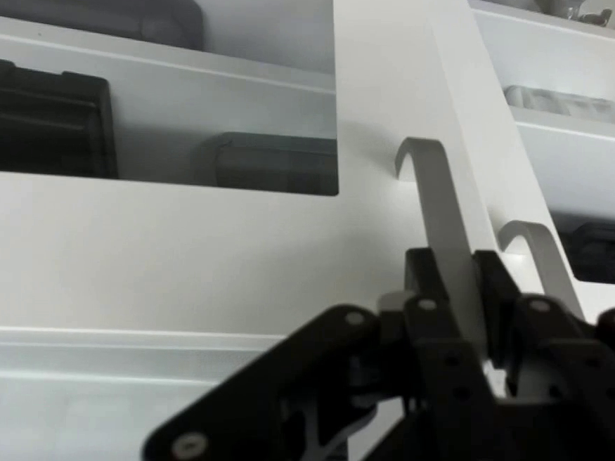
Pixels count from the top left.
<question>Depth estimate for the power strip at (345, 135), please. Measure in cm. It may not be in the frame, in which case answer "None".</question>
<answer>None</answer>
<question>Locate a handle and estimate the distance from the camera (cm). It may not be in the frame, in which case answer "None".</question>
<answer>(432, 183), 18.8 cm</answer>
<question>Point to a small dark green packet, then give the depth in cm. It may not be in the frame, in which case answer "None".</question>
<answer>None</answer>
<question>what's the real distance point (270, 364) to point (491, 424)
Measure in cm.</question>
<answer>around 4.5 cm</answer>
